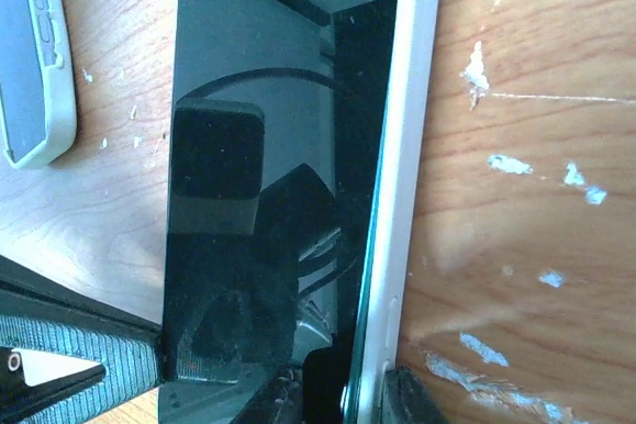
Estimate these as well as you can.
<question>Determine the left-right offset of the phone at x=297, y=283 from the fingertips. Use cm.</question>
<answer>left: 1.1</answer>
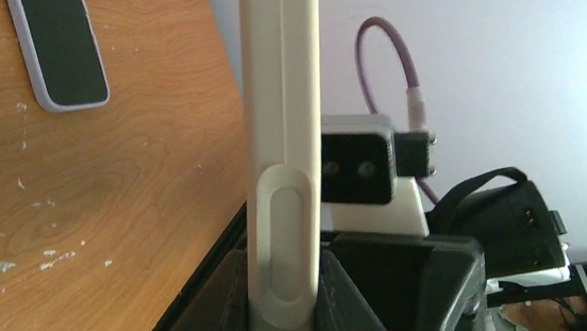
<question>Determine the left-right offset of the white phone case at x=46, y=101 from the fingertips. Use cm.</question>
<answer>left: 17.7</answer>
